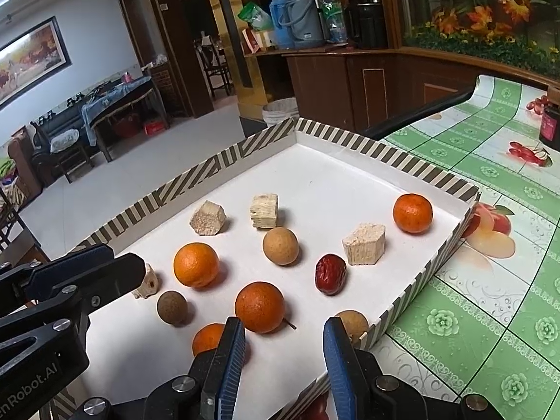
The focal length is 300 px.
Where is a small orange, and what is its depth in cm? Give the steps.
Position in the image: (196, 264)
Opposite edges: (196, 242), (196, 287)
Span in the image = 287 - 242 = 45 px
True span ~ 3.2 cm
Distance = focal length * true span / span in the image = 300 * 3.2 / 45 = 21.3 cm
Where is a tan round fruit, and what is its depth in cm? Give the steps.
Position in the image: (280, 244)
Opposite edges: (276, 228), (285, 265)
Span in the image = sqrt((285 - 276)**2 + (265 - 228)**2) = 38 px
True span ~ 2.8 cm
Distance = focal length * true span / span in the image = 300 * 2.8 / 38 = 22.1 cm
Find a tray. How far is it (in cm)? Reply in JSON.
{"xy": [334, 180], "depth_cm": 28.5}
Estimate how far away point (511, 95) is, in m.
0.373
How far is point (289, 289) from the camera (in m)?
0.207
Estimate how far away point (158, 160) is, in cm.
259.8
